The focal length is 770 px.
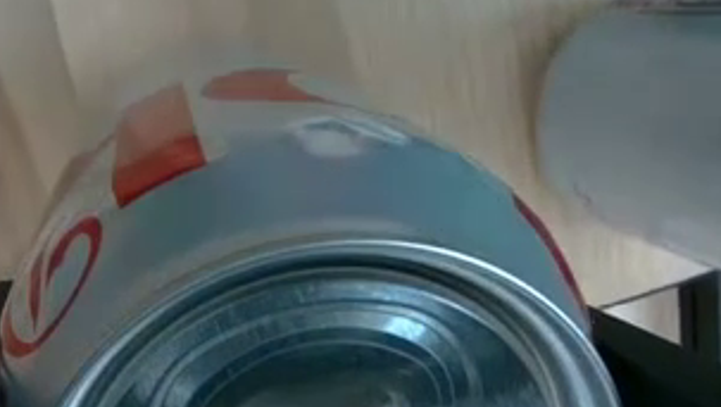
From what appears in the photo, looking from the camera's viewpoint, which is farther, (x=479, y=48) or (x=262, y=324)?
(x=479, y=48)

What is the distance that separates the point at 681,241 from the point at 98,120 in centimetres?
13.7

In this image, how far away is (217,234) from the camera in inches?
2.58

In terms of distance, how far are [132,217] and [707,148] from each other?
0.130 m

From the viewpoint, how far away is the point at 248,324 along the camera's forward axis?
65 mm

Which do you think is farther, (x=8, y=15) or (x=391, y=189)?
(x=8, y=15)

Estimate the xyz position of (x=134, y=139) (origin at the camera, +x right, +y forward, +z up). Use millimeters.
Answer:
(-26, 86, 7)

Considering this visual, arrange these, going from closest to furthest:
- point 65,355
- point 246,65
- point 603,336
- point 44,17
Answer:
point 65,355 → point 603,336 → point 246,65 → point 44,17

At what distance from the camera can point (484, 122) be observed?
0.220m

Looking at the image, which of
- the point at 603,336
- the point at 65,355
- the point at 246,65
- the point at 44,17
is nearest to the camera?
the point at 65,355

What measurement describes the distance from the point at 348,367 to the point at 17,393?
31 mm

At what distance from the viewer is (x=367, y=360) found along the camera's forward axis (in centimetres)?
6.9

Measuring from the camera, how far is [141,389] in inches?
2.51

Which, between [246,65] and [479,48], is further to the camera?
[479,48]

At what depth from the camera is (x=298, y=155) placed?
75 millimetres

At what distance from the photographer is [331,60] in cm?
20.1

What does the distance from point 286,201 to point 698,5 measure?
0.492ft

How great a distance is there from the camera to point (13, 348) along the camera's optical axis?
7.3 centimetres

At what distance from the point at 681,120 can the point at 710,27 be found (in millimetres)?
22

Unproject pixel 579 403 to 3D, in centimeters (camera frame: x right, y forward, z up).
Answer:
(2.0, 7.6, -1.8)

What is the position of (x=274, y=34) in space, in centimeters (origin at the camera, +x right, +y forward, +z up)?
(-2.2, 19.4, 4.3)

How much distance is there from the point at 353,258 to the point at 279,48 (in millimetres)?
139

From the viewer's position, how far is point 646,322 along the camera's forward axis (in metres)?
0.316
